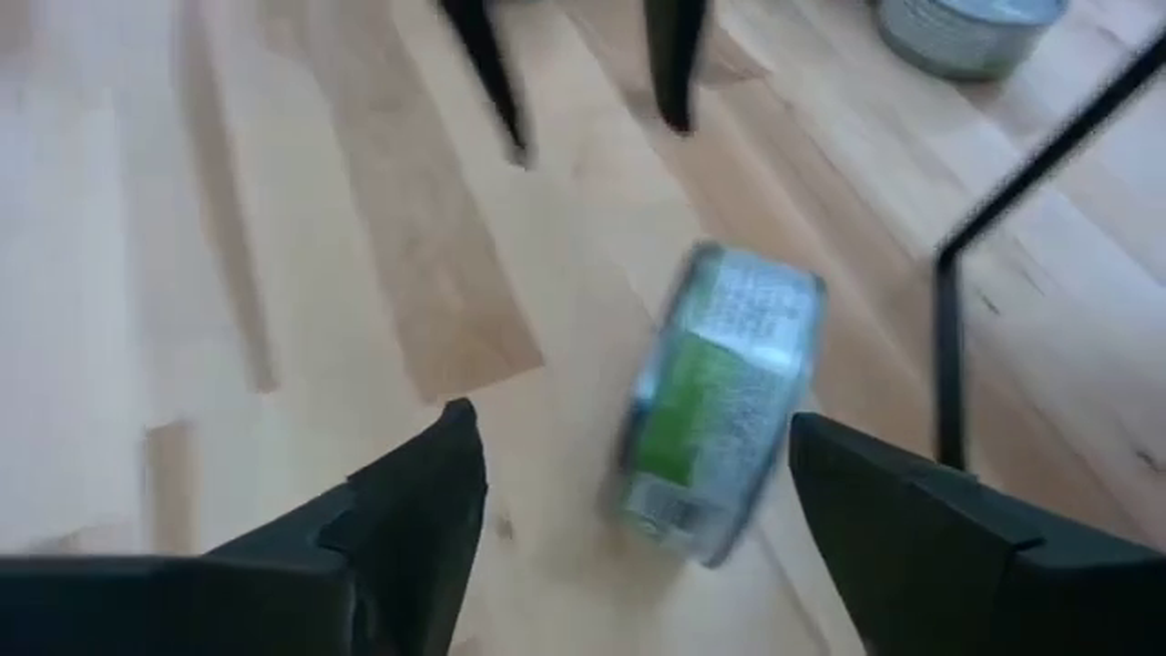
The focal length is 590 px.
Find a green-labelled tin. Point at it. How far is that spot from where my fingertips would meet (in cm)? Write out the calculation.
Where the fingertips would meet: at (649, 430), depth: about 10.9 cm
Green-labelled tin: at (722, 381), depth: about 13.3 cm
Ahead = object depth - fingertip depth = 13.3 - 10.9 = 2.4 cm
Right of the fingertips: about 1.9 cm
Down from the fingertips: about -0.7 cm
Straight-line distance = sqrt(ahead^2 + right^2 + down^2) = sqrt(2.4^2 + 1.9^2 + (-0.7)^2) = 3.1 cm
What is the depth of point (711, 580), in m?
0.185
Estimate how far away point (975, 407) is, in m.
0.220
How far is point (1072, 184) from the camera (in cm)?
28.4
